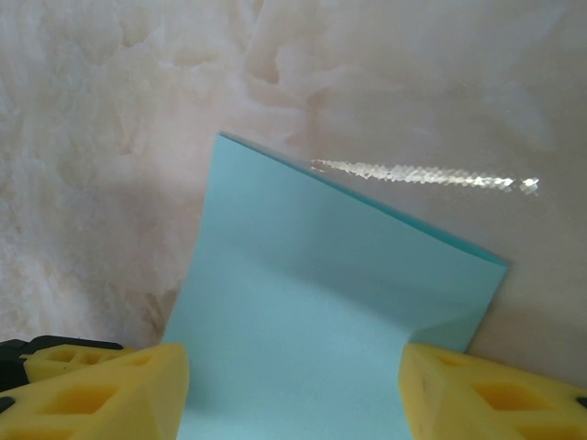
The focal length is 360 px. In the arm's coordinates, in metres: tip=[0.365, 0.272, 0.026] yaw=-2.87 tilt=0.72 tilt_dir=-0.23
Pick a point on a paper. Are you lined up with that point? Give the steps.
Paper: at (313, 281)
Spot straight below the gripper: (330, 337)
Offset right in the picture ≈ -0.007 m
Offset up in the picture ≈ 0.016 m
Picture right, in the arm's axes = (cos(yaw), sin(yaw)) = (cos(-2.87), sin(-2.87)) = (-0.963, -0.268)
Picture up, in the arm's axes = (-sin(yaw), cos(yaw)) = (0.268, -0.963)
Move = offset right × picture right + offset up × picture up = -0.007 × (-0.963, -0.268) + 0.016 × (0.268, -0.963) = (0.011, -0.014) m
New position = tip + move = (0.365, 0.272) + (0.011, -0.014) = (0.376, 0.258) m
Distance to move = √(0.011² + (-0.014)²) = 0.018 m
Lined up (within 0.02 m)? 0.018 < 0.02, so yes
